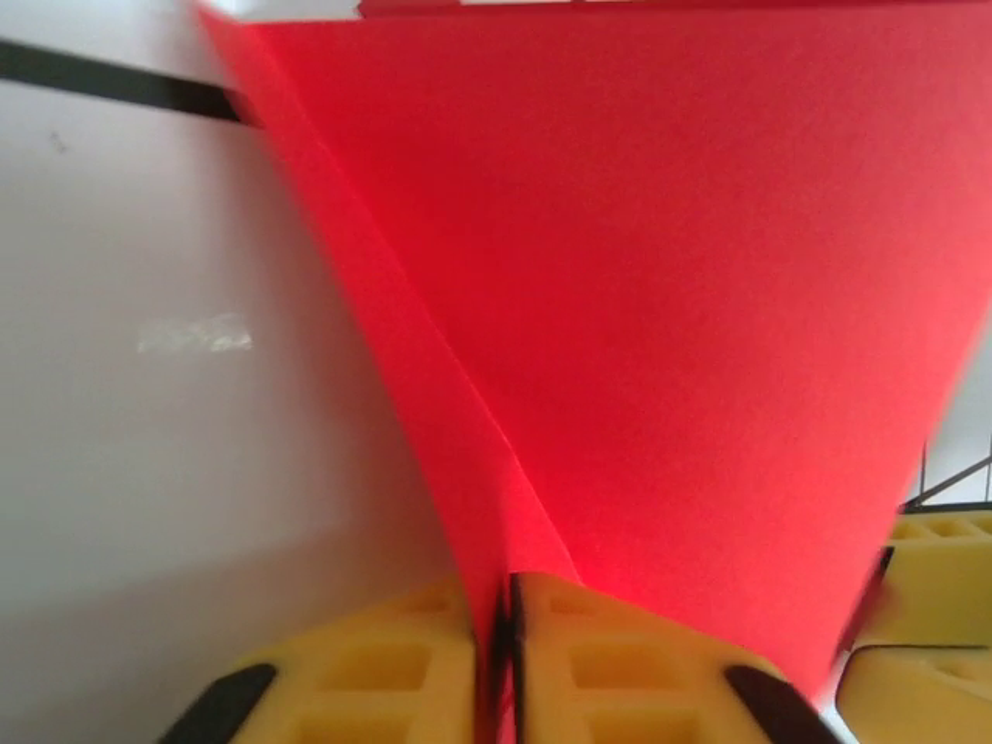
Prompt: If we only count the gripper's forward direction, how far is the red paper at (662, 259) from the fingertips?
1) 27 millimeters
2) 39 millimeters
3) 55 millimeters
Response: 1)

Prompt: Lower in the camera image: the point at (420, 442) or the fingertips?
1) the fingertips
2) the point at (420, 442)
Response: 1)

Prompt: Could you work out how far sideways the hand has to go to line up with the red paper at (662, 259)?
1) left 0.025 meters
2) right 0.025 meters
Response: 2)

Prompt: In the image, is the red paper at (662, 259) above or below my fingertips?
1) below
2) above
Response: 2)

